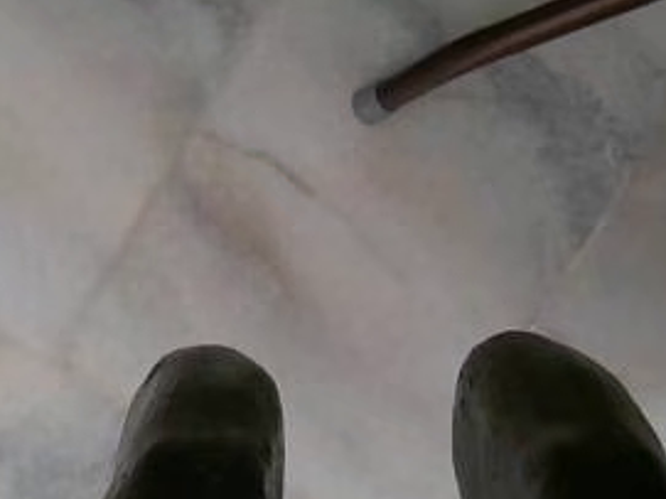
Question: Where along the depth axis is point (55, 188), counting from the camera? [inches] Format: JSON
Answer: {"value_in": 28.7}

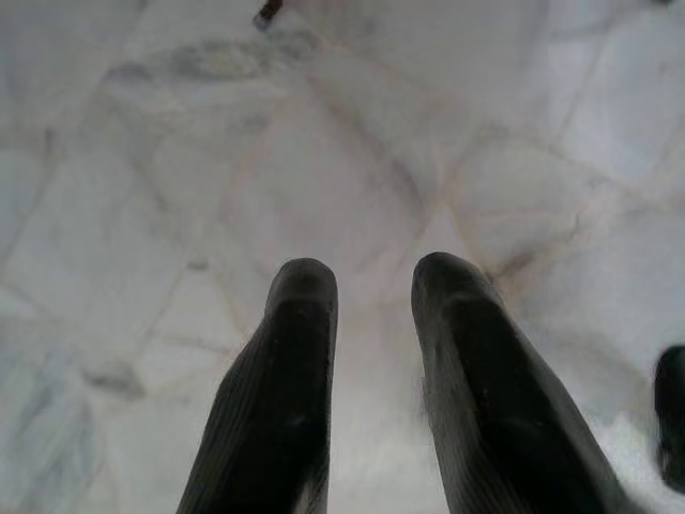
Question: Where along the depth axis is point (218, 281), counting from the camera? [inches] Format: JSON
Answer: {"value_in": 27.6}

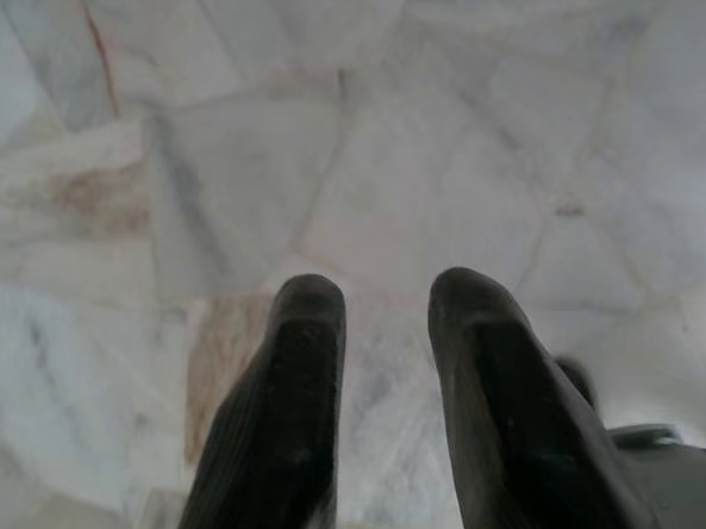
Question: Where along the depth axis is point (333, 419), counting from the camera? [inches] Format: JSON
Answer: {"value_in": 2.7}

